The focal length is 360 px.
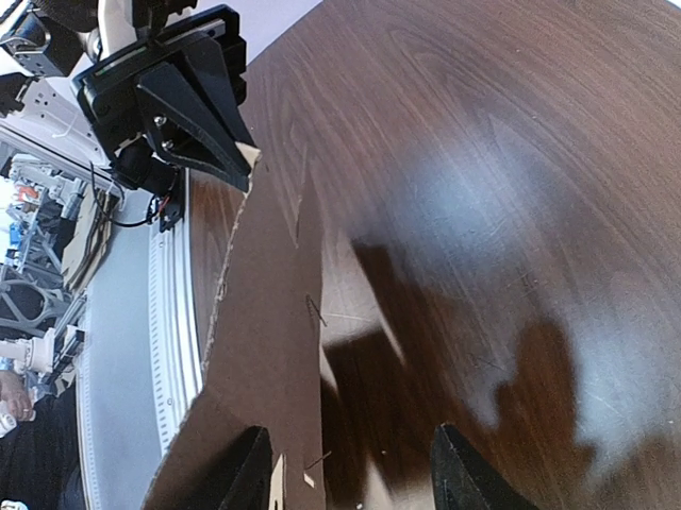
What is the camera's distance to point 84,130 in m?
0.424

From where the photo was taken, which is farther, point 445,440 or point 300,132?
point 300,132

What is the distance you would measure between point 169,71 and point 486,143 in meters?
0.265

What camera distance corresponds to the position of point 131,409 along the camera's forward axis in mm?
485

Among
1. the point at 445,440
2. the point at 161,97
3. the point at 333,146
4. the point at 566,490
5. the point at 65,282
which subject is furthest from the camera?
the point at 65,282

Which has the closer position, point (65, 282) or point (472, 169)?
point (472, 169)

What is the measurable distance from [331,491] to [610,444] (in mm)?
232

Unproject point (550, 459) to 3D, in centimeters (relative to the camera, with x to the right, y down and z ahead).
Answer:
(14.1, 14.3, 19.3)

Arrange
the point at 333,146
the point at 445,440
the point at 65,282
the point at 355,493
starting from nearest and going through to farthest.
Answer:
the point at 445,440, the point at 355,493, the point at 333,146, the point at 65,282

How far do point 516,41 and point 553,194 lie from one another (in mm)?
193

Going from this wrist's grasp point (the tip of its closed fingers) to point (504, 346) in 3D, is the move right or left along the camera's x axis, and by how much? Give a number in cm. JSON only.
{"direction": "right", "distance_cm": 11.6}

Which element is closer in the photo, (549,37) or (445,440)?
(445,440)

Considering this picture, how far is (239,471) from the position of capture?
68 mm

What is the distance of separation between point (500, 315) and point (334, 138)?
0.276 m

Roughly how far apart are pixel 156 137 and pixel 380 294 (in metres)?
0.220

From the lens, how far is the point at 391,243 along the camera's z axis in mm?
326

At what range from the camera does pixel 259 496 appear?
0.079 m

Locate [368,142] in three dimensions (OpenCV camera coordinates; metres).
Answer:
(0.025, -0.120, 0.382)

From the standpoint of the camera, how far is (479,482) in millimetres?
61

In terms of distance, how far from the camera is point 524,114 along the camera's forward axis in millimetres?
290

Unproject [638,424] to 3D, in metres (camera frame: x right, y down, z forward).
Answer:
(0.196, 0.115, 0.166)

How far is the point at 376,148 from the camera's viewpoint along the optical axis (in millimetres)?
373

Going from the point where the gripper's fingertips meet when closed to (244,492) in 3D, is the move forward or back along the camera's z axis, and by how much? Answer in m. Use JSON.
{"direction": "back", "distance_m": 0.024}

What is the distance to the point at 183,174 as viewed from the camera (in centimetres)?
61.4

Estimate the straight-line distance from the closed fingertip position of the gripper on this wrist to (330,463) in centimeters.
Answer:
23.6

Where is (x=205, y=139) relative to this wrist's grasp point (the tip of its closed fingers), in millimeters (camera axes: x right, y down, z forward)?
(-68, -108, 66)

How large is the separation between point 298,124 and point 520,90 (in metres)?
0.288
